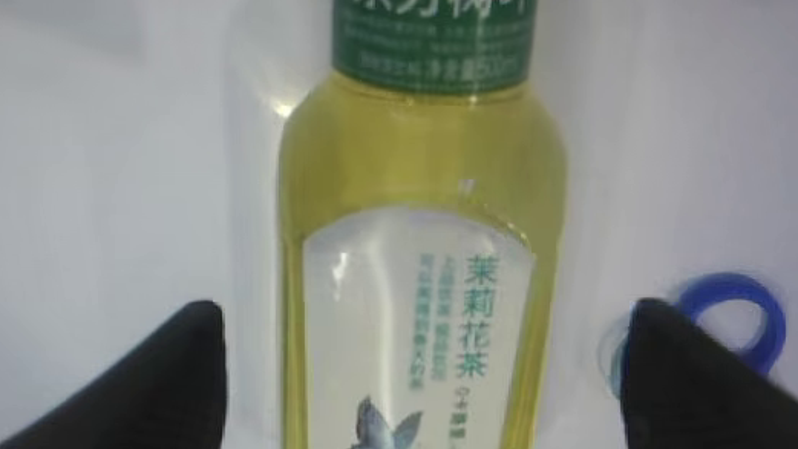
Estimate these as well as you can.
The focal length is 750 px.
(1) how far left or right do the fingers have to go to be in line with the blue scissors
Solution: right 8.3 cm
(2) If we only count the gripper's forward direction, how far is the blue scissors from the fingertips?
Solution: 8.6 cm
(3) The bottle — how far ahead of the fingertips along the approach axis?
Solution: 2.8 cm
